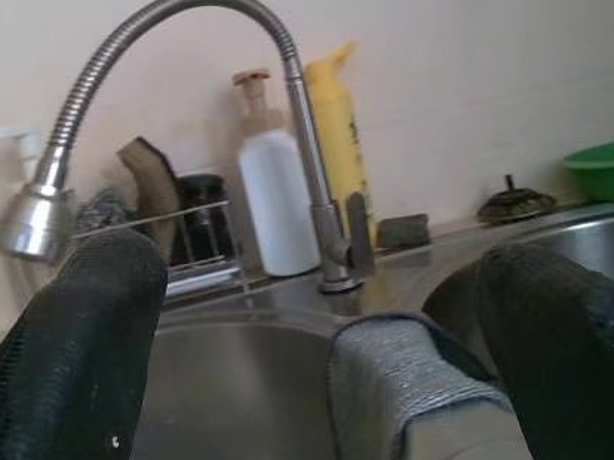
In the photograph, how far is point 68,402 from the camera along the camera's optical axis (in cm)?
6.1

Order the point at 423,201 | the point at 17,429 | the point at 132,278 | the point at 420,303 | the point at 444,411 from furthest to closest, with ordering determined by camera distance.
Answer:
the point at 423,201 > the point at 420,303 > the point at 444,411 > the point at 132,278 > the point at 17,429

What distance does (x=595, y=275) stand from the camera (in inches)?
3.18

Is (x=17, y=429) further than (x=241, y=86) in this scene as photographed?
No

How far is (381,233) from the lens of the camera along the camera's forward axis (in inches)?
23.33

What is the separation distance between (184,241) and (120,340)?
18.27 inches

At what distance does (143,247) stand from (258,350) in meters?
0.40

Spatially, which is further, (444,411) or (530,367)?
(444,411)

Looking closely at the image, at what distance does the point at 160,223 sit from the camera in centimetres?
52.3

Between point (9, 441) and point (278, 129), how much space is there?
496 millimetres

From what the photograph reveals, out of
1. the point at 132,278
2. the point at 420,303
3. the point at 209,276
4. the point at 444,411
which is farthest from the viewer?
the point at 209,276

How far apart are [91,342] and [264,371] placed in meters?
0.42

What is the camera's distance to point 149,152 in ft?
1.67

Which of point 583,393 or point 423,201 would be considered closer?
point 583,393

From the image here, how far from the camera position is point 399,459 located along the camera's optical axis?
28.5 cm

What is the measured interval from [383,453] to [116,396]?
0.26 meters

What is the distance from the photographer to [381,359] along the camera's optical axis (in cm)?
36.2

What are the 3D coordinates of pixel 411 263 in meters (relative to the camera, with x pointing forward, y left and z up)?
(0.542, -0.092, -0.029)

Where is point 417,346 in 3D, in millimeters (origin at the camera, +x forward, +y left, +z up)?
(368, -66, -69)

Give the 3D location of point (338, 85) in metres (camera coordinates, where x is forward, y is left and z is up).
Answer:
(0.565, -0.030, 0.136)

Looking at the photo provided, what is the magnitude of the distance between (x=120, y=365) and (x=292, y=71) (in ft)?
1.37

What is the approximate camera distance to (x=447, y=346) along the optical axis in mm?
385

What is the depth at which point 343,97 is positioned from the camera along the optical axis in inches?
22.14
